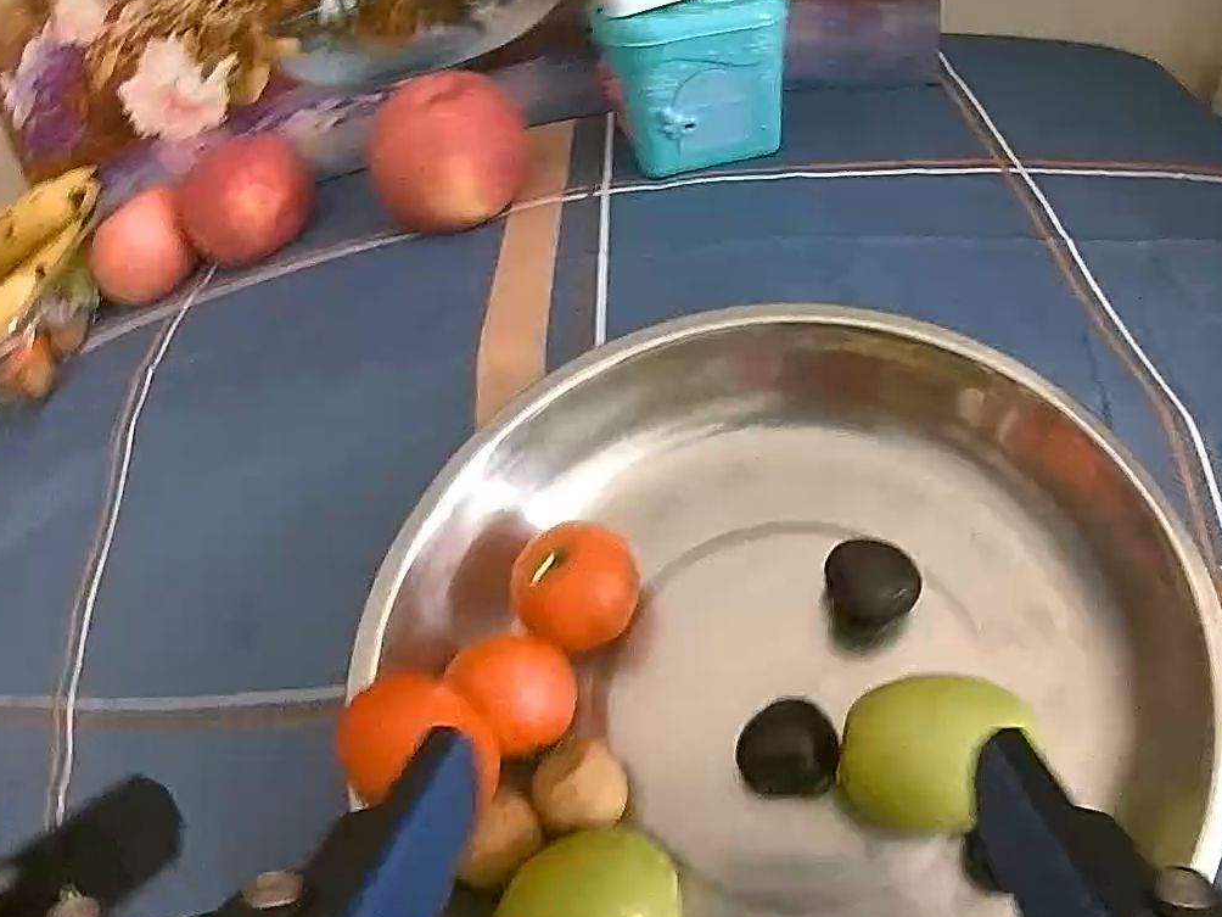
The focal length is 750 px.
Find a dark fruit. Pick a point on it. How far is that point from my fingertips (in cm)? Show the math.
Where the fingertips would meet: pixel (727, 743), depth: about 12.9 cm
Dark fruit: pixel (788, 748), depth: about 17.3 cm
Forward = object depth - fingertip depth = 17.3 - 12.9 = 4.4 cm
Right of the fingertips: about 1.5 cm
Down from the fingertips: about 1.4 cm
Total distance = sqrt(forward^2 + right^2 + down^2) = sqrt(4.4^2 + 1.5^2 + 1.4^2) = 4.9 cm
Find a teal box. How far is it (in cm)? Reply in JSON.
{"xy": [694, 67], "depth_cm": 26.6}
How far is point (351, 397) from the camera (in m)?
0.26
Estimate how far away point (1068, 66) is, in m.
0.37
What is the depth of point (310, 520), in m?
0.23
